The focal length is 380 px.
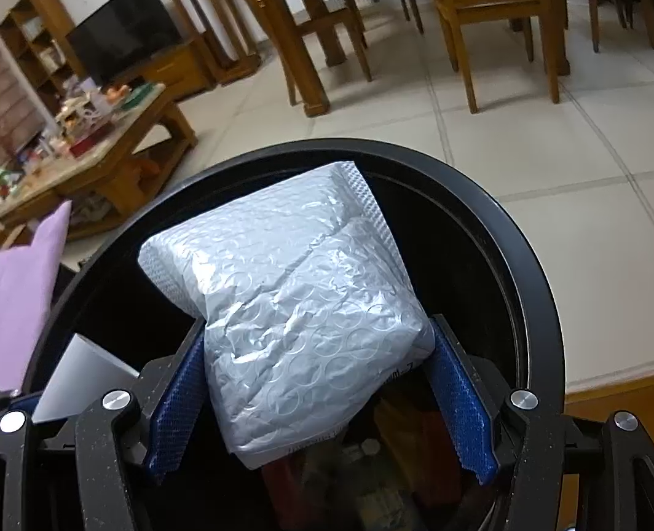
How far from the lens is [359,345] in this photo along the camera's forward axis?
3.93 inches

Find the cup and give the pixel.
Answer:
(80, 381)

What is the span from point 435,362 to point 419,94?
6.036ft

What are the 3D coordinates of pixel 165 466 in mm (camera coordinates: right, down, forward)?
(-36, 47, 72)

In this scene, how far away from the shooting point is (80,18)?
2.714 metres

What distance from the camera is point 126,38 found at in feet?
8.680

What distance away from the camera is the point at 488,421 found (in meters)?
0.073

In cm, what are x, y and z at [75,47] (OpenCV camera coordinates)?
(-249.3, -210.4, 269.1)

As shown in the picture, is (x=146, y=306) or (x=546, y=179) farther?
(x=546, y=179)

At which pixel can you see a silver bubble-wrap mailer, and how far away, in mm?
(295, 307), 107 mm

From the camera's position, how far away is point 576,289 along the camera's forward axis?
2.787 ft

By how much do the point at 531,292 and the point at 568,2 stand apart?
10.701ft

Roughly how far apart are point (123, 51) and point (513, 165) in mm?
3388

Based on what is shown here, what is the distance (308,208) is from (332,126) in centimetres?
173.5

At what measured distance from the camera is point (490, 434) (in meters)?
0.071

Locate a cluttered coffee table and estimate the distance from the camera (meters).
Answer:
(102, 147), 1.491 meters

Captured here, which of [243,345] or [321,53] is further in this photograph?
[321,53]

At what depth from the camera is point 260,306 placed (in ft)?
0.356

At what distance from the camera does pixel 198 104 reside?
2.747 m

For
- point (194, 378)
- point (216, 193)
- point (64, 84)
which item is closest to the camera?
point (194, 378)
